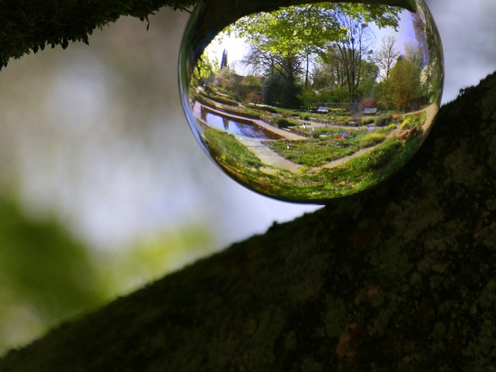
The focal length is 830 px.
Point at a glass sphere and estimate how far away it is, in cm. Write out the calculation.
Pixel: (312, 77)
Edge pixels: (189, 121), (438, 33)
Apparent size = √((438 − 189)² + (121 − 33)²) = 264 px
True size ≈ 8.0 cm
Distance = focal length × true size ÷ apparent size = 830 × 8.0 ÷ 264 = 25.2 cm
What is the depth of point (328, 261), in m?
0.273
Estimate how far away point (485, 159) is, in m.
0.259
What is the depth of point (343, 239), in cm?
27.4
